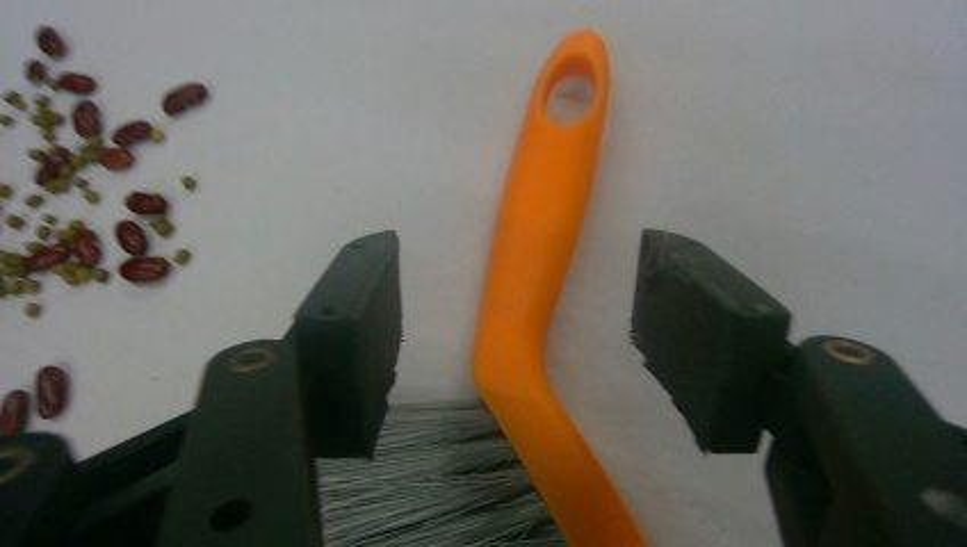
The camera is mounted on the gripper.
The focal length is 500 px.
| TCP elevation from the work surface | 3 cm |
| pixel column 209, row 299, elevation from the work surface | 0 cm |
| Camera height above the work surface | 14 cm |
